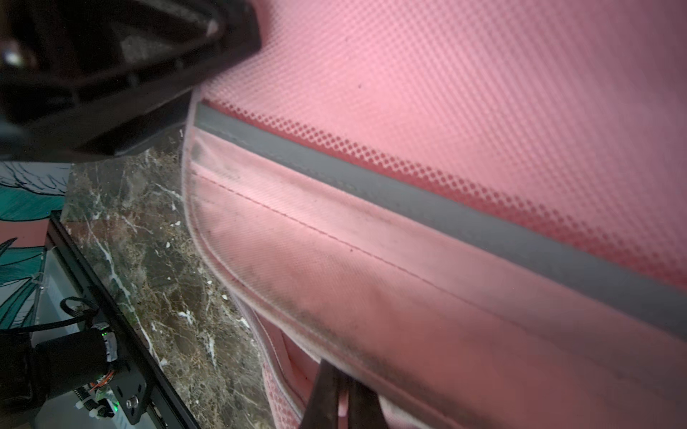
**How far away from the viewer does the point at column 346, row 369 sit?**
Maybe 7.7 centimetres.

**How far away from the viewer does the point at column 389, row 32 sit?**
Maybe 6.5 centimetres.

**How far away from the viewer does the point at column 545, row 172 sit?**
Maybe 5.7 centimetres.

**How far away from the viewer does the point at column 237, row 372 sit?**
Maybe 23.3 centimetres.

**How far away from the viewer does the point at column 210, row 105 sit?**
Maybe 9.1 centimetres.

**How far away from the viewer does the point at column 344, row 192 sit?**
Maybe 7.8 centimetres.

